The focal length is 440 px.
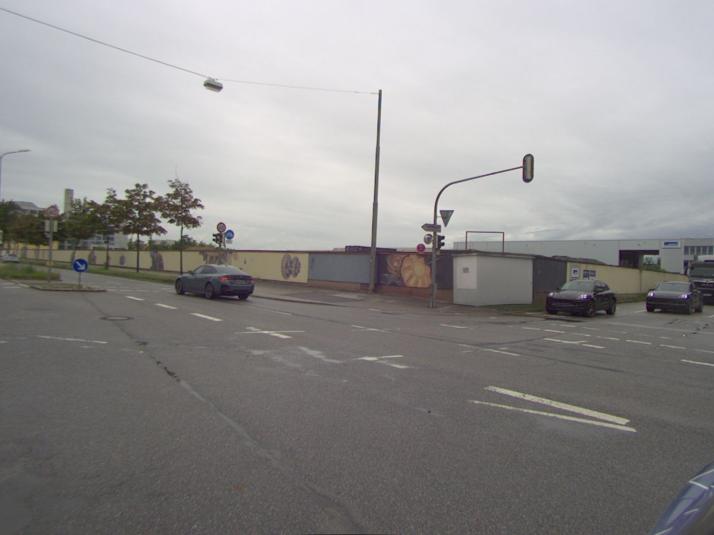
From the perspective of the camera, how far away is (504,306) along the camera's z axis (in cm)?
2109

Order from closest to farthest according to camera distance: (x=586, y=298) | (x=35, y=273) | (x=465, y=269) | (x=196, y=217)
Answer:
(x=586, y=298)
(x=465, y=269)
(x=35, y=273)
(x=196, y=217)

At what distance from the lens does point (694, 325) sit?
17598 millimetres

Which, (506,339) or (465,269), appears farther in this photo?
(465,269)

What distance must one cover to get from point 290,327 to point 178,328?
2.62 metres

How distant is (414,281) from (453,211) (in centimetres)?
541

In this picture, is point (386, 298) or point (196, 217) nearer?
point (386, 298)

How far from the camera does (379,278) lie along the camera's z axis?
83.4 ft

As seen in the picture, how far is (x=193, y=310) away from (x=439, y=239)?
11.2m

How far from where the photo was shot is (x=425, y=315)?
54.1ft

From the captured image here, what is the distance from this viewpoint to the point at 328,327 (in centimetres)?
1123

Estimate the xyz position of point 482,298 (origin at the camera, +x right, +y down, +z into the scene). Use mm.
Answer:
(5955, 1416, 21243)

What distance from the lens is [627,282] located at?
35.0m

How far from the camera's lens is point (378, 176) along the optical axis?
25.3m

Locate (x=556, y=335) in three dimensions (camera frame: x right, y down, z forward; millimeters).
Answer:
(5327, 1751, 11990)

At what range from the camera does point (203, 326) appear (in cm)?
990

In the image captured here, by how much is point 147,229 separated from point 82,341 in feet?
102

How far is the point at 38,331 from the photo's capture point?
8.38 m

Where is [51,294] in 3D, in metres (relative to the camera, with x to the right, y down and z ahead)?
(-11.13, 0.94, 15.88)

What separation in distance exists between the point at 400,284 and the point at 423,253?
85.2 inches

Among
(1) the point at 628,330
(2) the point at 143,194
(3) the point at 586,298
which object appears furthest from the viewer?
(2) the point at 143,194

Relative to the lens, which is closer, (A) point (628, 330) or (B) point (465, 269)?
(A) point (628, 330)

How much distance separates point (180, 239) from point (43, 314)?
67.4 feet
